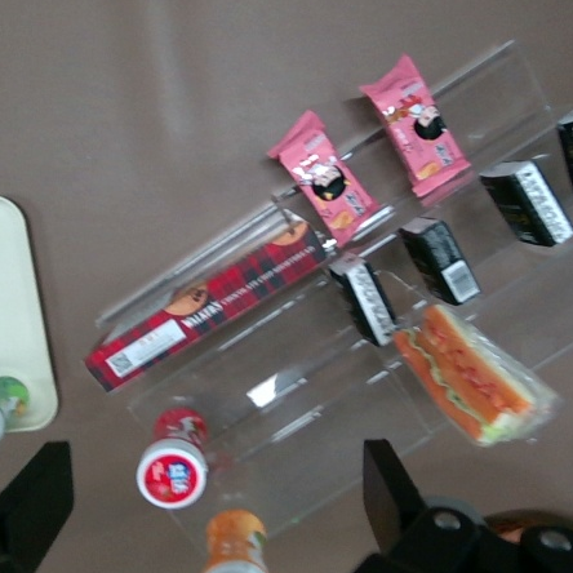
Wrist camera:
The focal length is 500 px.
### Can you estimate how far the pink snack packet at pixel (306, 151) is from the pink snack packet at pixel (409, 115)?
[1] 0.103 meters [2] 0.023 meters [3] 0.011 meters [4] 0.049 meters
[1]

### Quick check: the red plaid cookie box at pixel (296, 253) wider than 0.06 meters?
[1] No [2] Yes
[1]

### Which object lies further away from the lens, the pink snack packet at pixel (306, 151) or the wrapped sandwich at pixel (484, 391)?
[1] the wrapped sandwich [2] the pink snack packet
[2]

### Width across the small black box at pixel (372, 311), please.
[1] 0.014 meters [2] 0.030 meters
[2]

